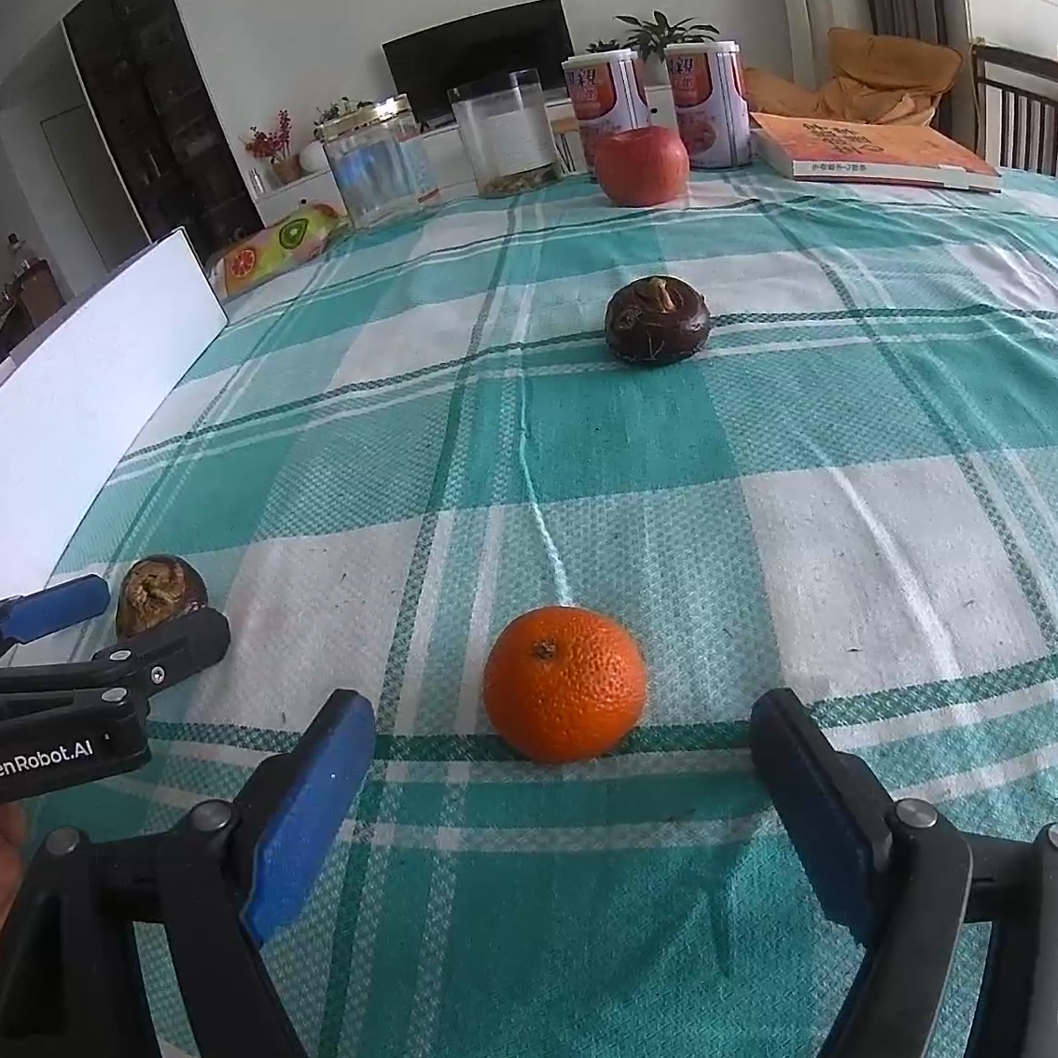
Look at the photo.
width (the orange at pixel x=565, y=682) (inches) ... 1.4
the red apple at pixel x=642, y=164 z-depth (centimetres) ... 32.9
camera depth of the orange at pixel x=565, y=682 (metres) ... 0.113
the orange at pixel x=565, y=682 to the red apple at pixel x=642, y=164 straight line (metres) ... 0.364
